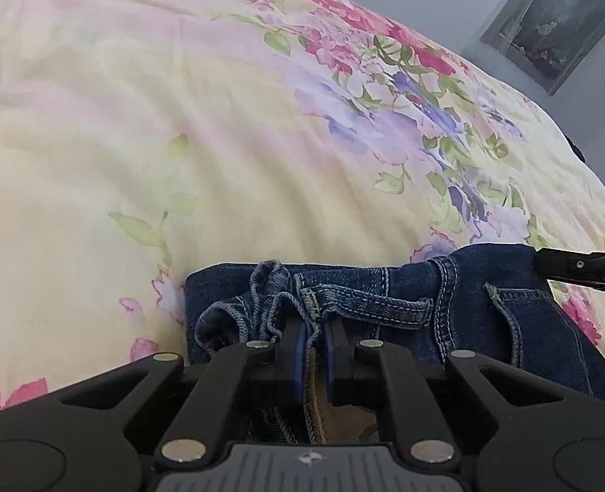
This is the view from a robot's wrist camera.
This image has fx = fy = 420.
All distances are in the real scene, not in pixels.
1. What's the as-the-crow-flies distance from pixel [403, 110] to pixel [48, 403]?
36.5 cm
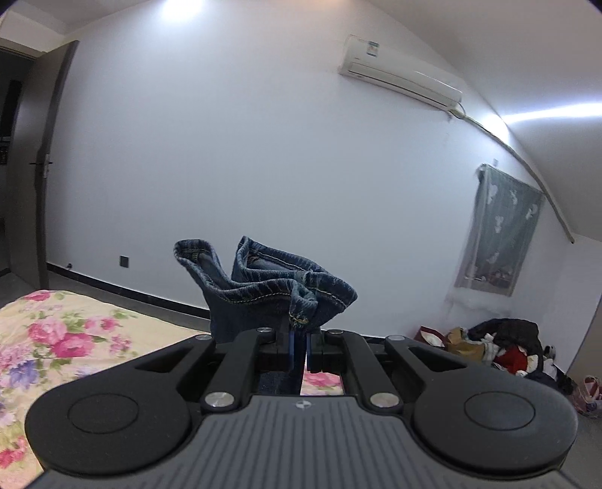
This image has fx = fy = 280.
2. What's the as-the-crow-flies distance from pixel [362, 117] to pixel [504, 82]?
119.8 cm
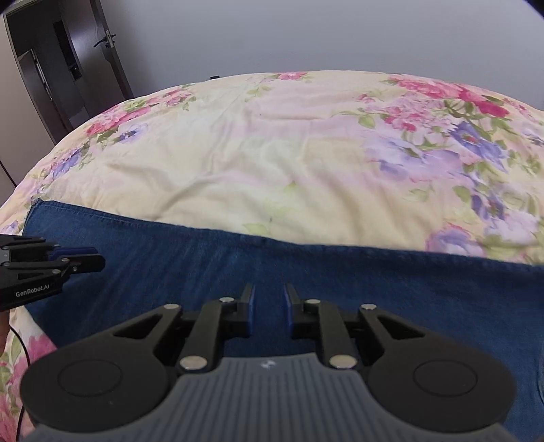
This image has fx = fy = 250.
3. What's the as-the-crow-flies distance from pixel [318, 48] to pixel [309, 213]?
150.3 cm
